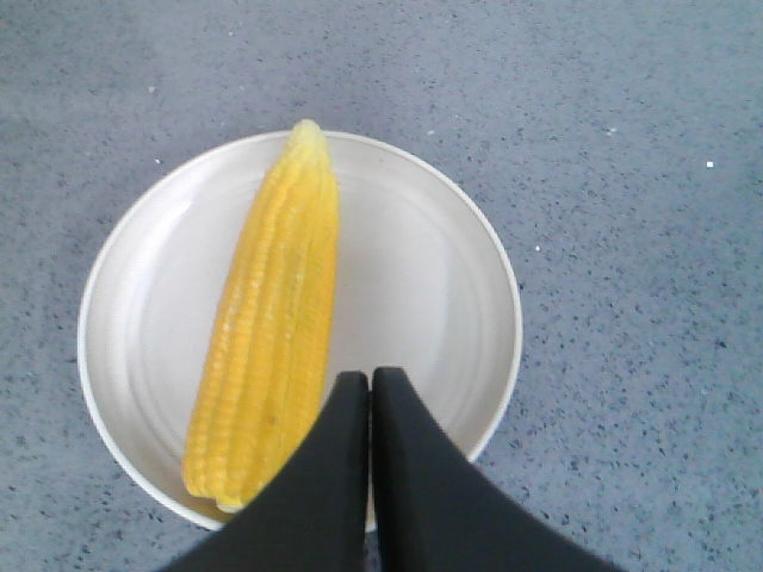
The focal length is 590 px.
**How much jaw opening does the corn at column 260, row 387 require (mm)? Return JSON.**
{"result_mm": 49}

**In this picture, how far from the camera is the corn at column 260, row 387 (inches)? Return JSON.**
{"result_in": 8.9}

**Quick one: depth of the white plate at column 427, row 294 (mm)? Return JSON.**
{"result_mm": 298}

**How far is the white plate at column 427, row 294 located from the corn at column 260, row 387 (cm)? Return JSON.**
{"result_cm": 10.6}

